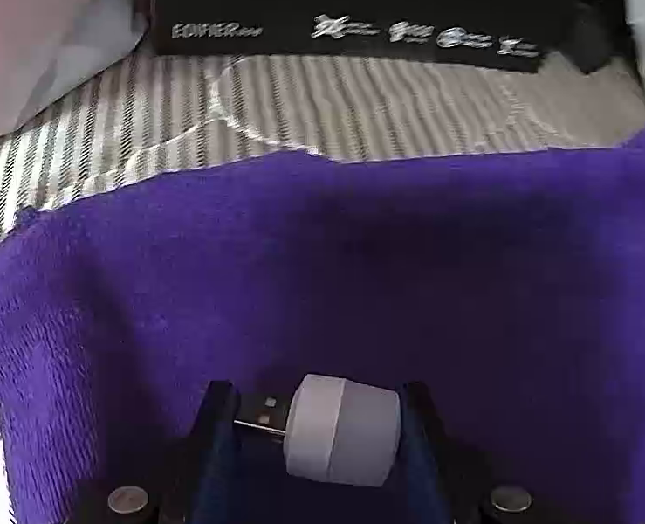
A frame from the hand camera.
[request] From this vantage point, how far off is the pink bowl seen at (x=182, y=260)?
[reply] not in view
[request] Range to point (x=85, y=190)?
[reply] 185mm
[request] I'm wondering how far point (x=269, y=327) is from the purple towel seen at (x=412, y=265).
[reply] 50mm
